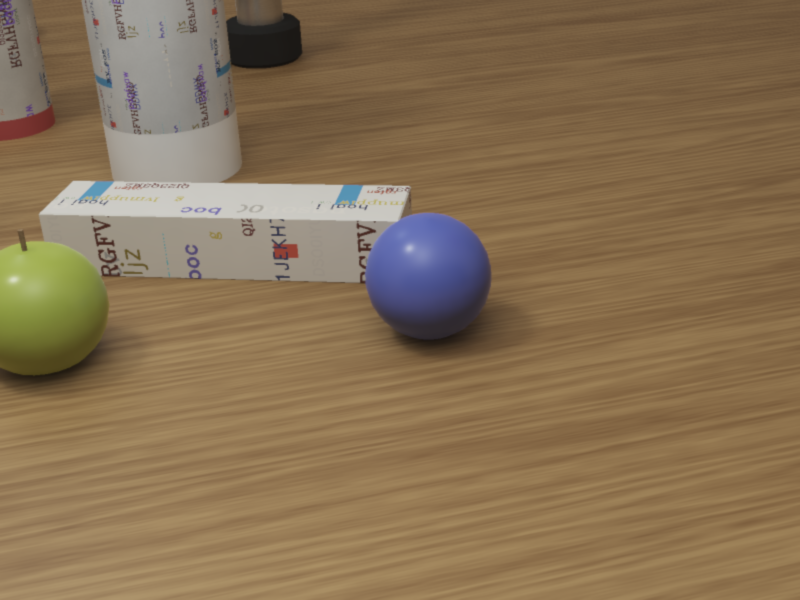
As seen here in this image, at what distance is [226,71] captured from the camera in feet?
2.334

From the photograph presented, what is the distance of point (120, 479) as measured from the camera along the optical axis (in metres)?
0.444

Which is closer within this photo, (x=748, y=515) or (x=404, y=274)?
(x=748, y=515)

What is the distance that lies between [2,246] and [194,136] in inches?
5.42

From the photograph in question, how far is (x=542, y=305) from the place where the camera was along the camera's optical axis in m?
0.560

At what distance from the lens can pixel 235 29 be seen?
0.950 m

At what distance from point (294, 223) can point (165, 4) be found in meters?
0.182

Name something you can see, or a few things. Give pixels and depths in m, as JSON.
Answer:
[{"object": "box", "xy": [225, 228], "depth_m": 0.584}]

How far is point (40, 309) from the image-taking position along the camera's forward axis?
48.5 centimetres

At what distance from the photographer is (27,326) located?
48.4 centimetres

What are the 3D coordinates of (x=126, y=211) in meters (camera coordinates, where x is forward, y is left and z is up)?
(0.592, 0.148, 0.048)

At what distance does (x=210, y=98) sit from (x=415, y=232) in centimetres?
25.4

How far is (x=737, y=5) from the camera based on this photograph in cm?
109.2

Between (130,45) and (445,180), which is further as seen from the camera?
(445,180)

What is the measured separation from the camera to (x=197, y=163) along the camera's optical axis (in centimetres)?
71.1

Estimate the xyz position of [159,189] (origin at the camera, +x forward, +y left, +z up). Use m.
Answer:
(0.618, 0.136, 0.062)

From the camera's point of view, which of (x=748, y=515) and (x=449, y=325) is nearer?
(x=748, y=515)

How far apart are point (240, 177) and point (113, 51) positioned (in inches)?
4.54
